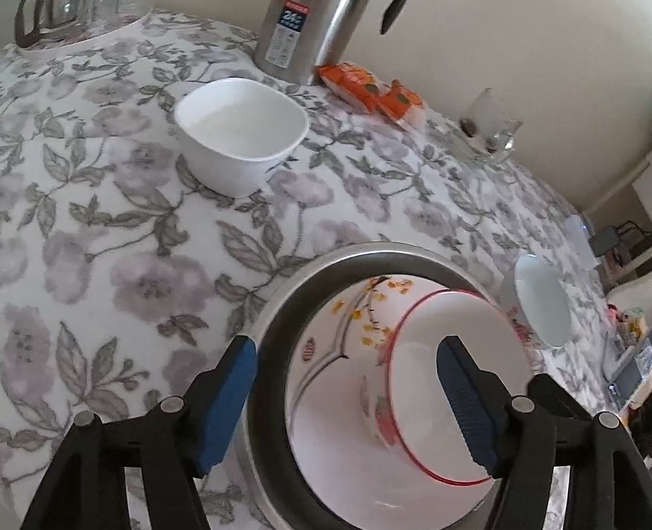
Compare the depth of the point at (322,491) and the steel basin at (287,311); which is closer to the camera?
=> the point at (322,491)
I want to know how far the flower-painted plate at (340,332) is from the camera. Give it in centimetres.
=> about 20.9 cm
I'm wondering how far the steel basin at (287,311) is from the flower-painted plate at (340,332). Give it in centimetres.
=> about 4.4 cm
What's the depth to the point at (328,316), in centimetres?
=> about 19.9 cm
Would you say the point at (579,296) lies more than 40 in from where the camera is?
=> no
